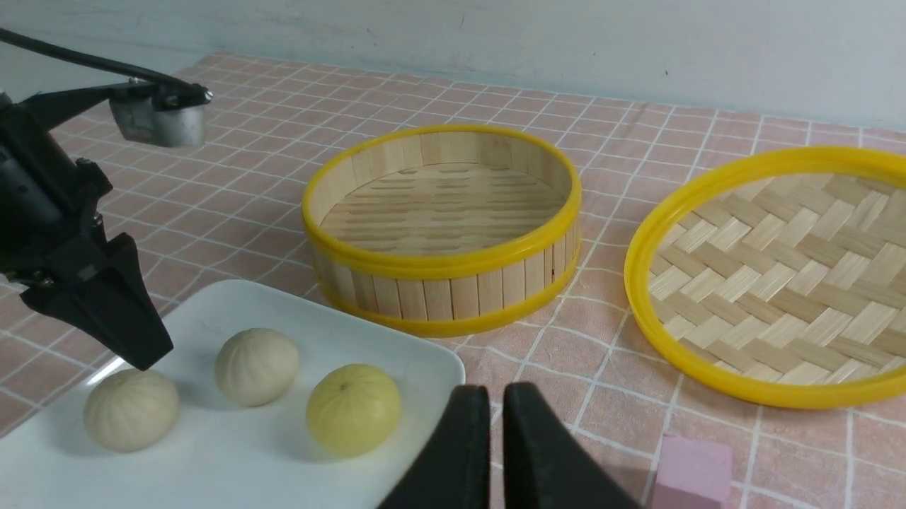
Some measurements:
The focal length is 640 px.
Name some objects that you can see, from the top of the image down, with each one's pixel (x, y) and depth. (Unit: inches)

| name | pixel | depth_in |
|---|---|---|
| round bamboo steamer basket | [444, 230] | 21.2 |
| woven bamboo steamer lid | [778, 278] | 18.4 |
| beige round food | [255, 367] | 15.6 |
| yellow-green round food | [354, 408] | 14.1 |
| beige round food | [129, 411] | 14.7 |
| white tray | [218, 454] | 15.2 |
| pink block | [691, 474] | 12.7 |

